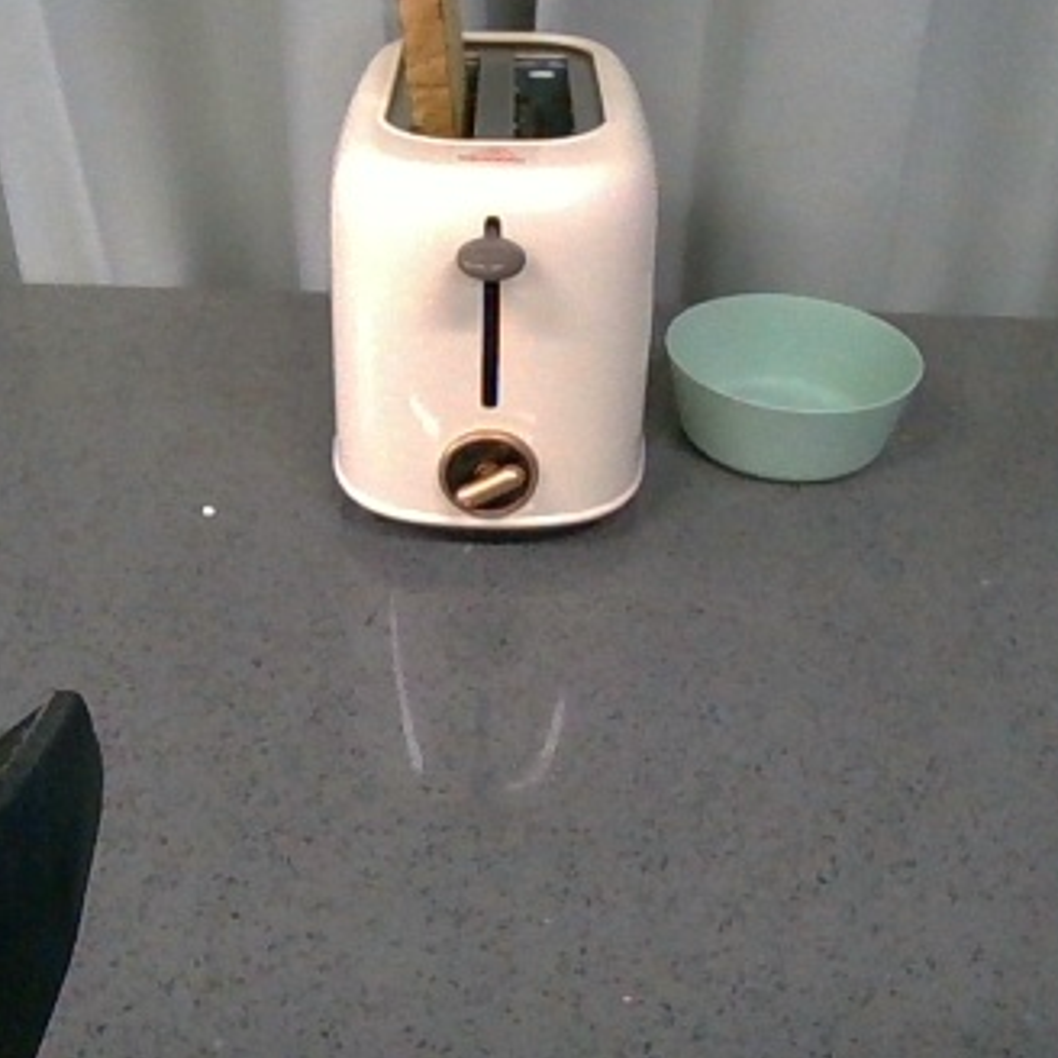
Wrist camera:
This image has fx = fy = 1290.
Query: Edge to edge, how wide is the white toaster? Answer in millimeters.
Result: That'd be about 120 mm.
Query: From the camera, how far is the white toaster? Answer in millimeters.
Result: It's roughly 446 mm from the lens.
